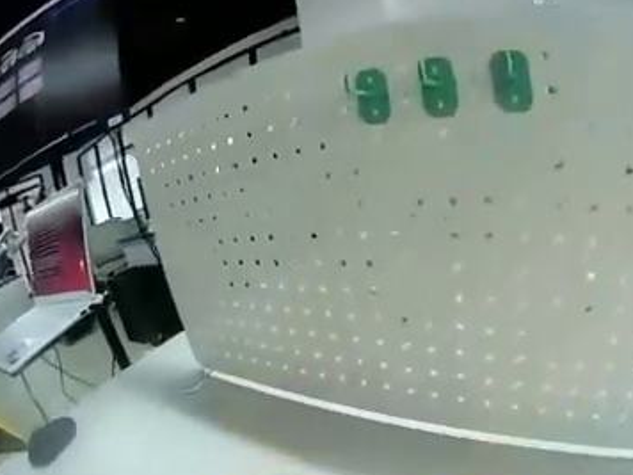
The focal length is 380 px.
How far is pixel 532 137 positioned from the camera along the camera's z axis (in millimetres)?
216

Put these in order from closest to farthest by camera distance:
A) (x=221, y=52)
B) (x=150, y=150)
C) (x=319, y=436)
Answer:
(x=319, y=436), (x=150, y=150), (x=221, y=52)

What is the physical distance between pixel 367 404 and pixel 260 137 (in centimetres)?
29.0

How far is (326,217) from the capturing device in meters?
0.33

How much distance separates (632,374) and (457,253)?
0.18 metres

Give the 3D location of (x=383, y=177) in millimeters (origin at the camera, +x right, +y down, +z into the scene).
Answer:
(50, -48, 287)

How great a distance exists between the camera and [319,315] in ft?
1.19

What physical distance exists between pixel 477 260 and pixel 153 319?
2672 mm

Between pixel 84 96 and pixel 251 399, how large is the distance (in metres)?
0.60

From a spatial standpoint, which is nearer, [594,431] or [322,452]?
[594,431]

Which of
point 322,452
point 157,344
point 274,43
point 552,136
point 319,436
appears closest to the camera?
point 552,136

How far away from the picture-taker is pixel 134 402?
0.49 meters

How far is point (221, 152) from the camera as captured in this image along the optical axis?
0.37 meters

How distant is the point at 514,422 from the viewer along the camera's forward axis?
0.28 m

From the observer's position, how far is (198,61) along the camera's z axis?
4180 mm

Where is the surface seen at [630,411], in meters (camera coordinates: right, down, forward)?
(0.262, 0.132, 0.207)

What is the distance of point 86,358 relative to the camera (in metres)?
2.66

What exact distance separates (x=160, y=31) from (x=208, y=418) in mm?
3818

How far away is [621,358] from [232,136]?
1.301ft

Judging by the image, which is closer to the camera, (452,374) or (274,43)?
(452,374)

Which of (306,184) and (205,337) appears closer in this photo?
(306,184)

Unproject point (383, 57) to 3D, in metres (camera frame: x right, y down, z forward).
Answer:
(0.045, -0.137, 0.258)

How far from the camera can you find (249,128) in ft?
1.13
